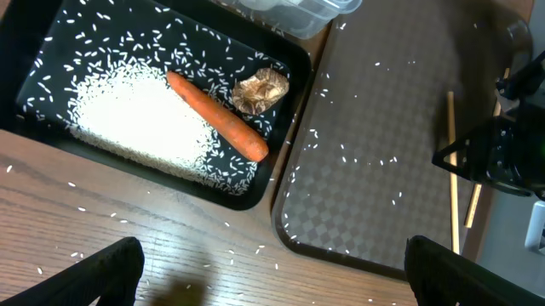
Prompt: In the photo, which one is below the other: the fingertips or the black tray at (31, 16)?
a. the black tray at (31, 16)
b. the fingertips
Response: b. the fingertips

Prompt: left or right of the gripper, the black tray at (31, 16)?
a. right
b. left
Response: b. left

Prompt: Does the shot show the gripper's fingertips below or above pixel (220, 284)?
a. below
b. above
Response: b. above

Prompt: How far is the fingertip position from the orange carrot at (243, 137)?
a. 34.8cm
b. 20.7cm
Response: b. 20.7cm

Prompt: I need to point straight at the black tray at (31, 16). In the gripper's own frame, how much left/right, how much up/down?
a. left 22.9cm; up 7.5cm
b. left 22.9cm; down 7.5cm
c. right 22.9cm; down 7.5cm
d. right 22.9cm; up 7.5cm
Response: a. left 22.9cm; up 7.5cm

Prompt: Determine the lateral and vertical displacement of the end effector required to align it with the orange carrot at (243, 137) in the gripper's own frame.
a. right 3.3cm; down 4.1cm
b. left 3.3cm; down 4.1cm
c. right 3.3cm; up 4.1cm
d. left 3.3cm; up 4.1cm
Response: b. left 3.3cm; down 4.1cm

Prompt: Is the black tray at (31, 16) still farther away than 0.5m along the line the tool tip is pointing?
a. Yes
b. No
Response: b. No

